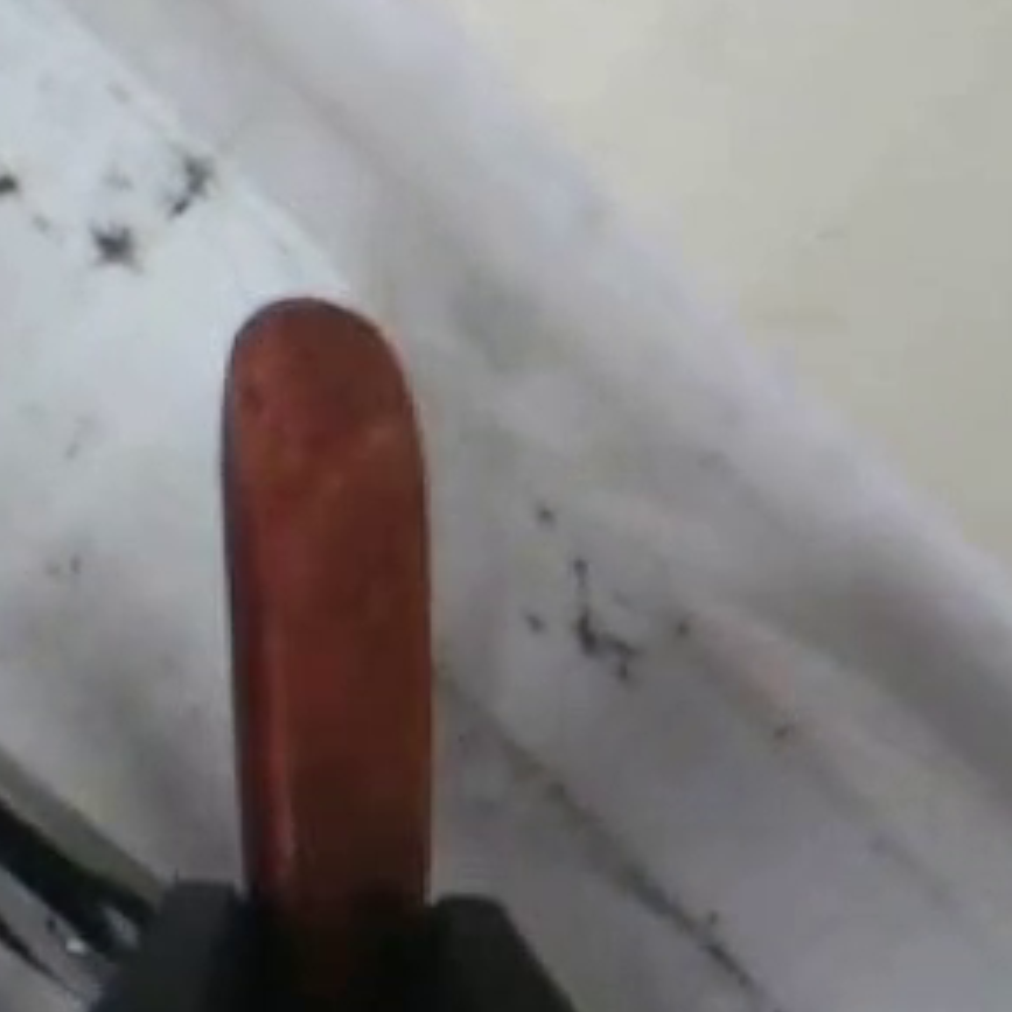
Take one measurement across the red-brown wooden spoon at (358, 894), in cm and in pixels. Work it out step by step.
Actual span ≈ 1.1 cm
Edges: (249, 898), (427, 893)
Apparent span = √((427 − 249)² + (898 − 893)²) = 178 px
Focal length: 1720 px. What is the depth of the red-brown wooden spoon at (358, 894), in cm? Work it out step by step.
Distance = focal length × actual span ÷ apparent span = 1720 × 1.1 ÷ 178 = 10.6 cm
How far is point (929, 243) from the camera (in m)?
0.145
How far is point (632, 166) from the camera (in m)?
0.145
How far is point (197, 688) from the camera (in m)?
0.152
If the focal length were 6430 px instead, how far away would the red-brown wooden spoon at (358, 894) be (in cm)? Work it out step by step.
Distance = focal length × actual span ÷ apparent span = 6430 × 1.1 ÷ 178 = 39.7 cm
